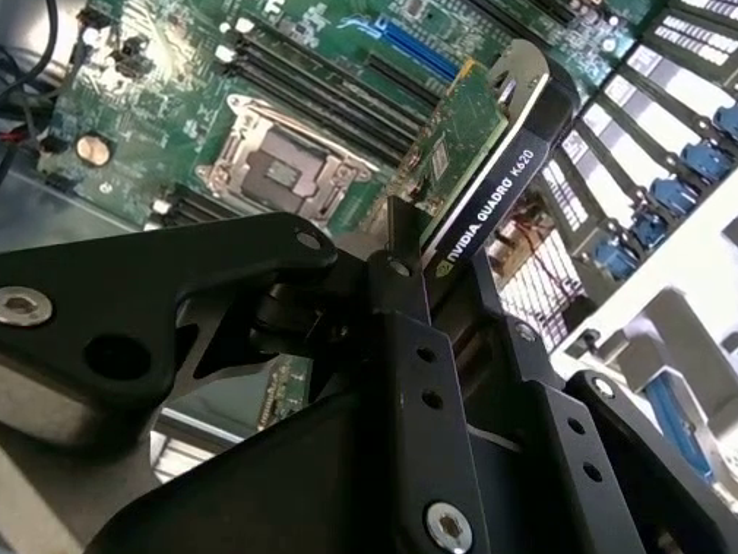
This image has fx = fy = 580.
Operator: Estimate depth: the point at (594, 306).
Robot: About 26.8 centimeters.
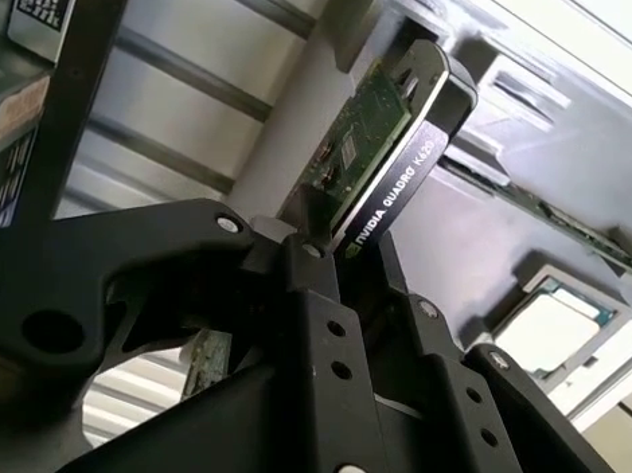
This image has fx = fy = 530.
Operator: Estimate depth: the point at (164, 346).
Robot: About 10.6 centimeters.
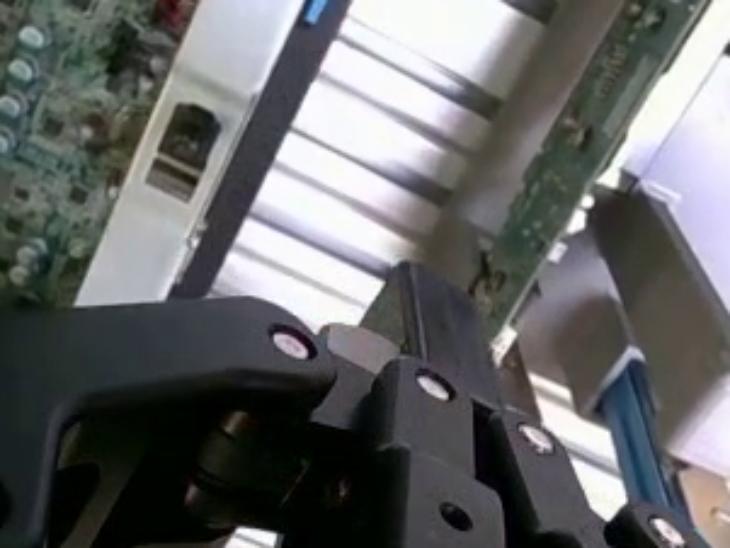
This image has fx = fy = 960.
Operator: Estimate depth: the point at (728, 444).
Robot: About 25.4 centimeters.
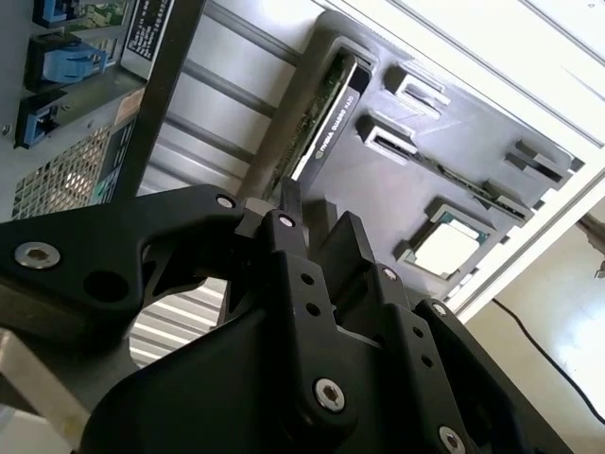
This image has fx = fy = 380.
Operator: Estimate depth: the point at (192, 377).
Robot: About 6.1 centimeters.
